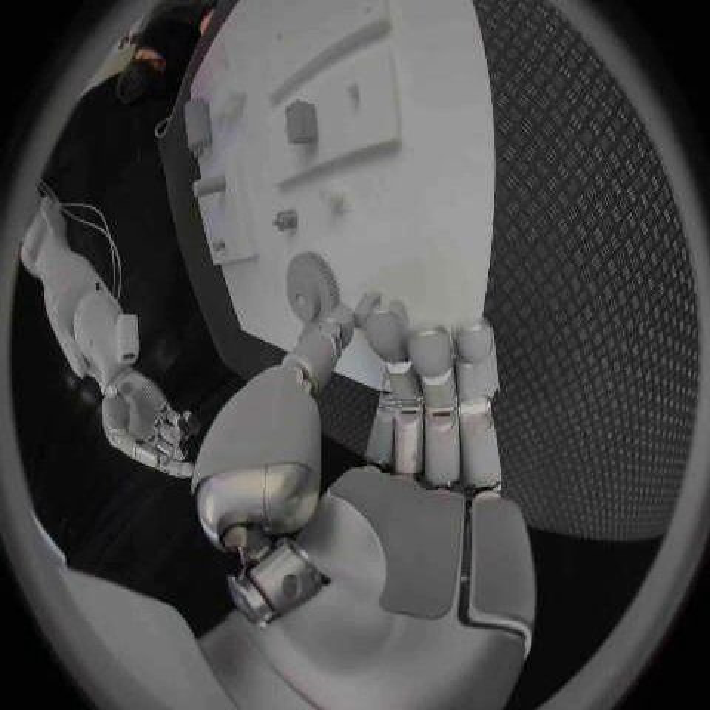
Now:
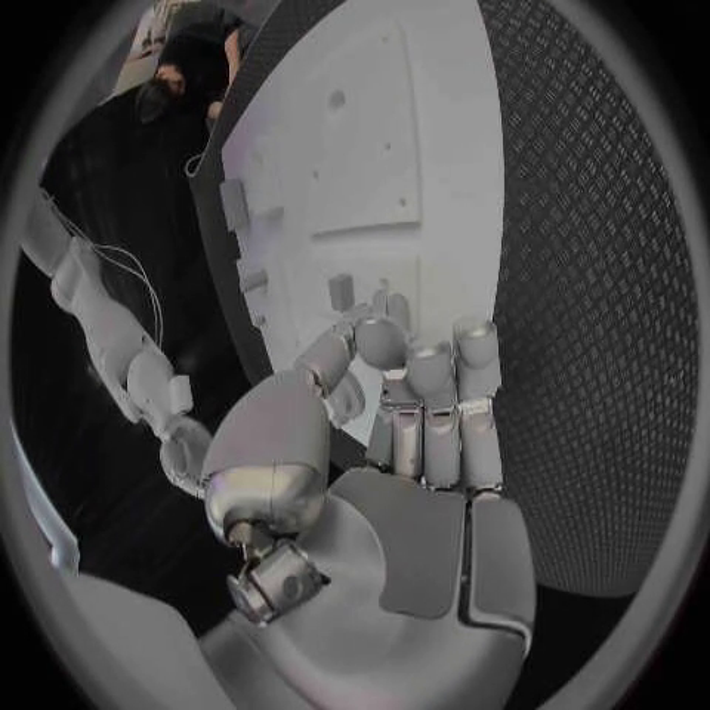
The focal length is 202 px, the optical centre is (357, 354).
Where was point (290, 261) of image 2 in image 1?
[249, 148]
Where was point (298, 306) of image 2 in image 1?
[256, 201]
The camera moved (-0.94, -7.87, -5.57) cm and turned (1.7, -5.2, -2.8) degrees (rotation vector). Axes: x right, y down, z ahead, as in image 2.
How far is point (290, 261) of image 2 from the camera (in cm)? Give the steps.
Same point in image 1: (249, 148)
Lens distortion: too large to triangulate
Depth by eye ≈ 21.1 cm
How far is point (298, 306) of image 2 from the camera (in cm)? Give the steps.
Same point in image 1: (256, 201)
Lens distortion: too large to triangulate
Depth by eye ≈ 23.7 cm
